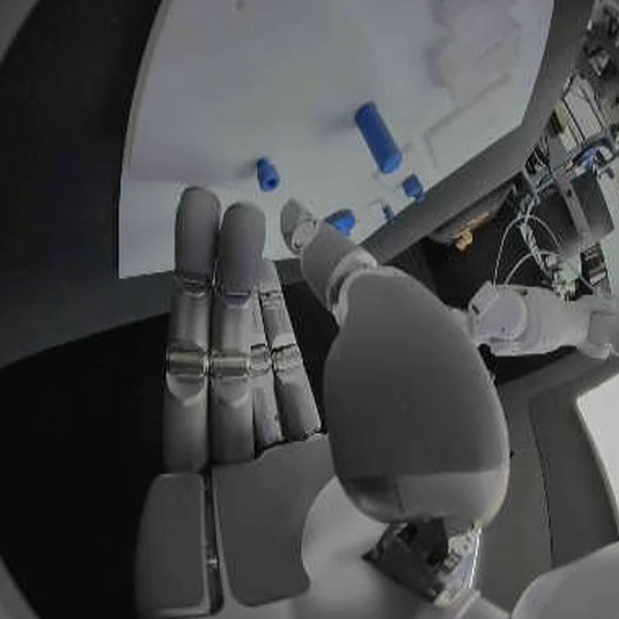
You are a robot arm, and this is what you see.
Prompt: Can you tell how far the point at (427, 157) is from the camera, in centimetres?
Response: 22 centimetres

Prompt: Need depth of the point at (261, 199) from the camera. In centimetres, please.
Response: 18 centimetres

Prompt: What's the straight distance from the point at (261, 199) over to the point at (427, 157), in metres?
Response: 0.20 metres

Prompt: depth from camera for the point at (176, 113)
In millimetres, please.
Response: 80 millimetres

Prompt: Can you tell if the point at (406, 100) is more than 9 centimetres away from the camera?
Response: yes

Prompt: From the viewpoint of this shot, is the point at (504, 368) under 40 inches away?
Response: no

